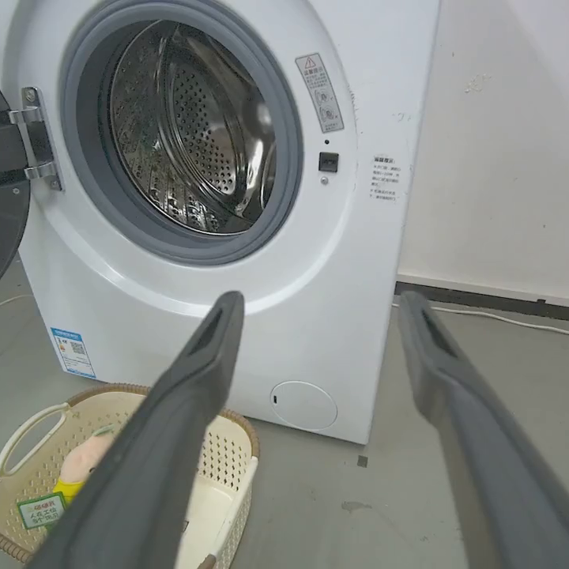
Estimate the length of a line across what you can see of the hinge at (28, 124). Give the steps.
True span: about 11.1 cm
Opposite edges: (21, 94), (42, 179)
Apparent span = sqrt((42 - 21)^2 + (179 - 94)^2) = 88 px
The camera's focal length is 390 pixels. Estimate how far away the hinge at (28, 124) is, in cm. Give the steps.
Depth = focal length * true span / apparent span = 390 * 11.1 / 88 = 49.2 cm
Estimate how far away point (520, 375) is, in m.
0.84
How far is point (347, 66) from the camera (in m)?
0.38
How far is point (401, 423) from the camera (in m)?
0.72
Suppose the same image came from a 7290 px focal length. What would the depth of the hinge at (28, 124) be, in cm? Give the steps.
Depth = focal length * true span / apparent span = 7290 * 11.1 / 88 = 919.5 cm
